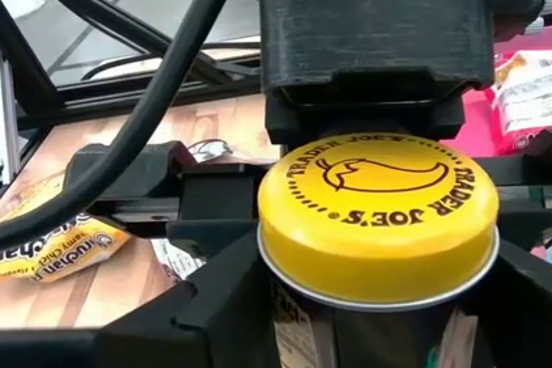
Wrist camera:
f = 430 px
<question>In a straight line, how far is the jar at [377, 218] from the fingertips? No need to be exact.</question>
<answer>4 centimeters</answer>
